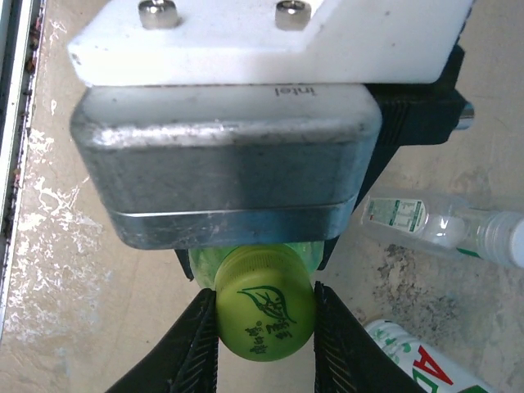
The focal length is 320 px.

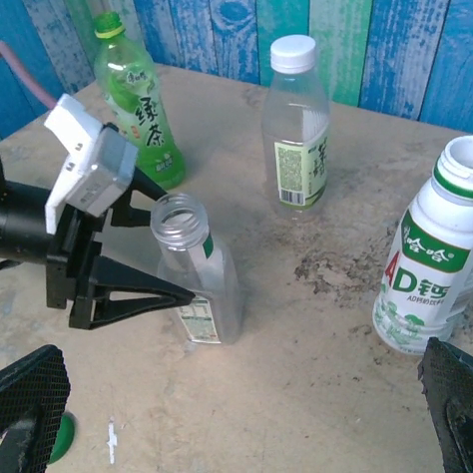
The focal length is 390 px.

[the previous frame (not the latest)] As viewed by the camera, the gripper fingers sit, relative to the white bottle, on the left.
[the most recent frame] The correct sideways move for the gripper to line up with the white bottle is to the right.
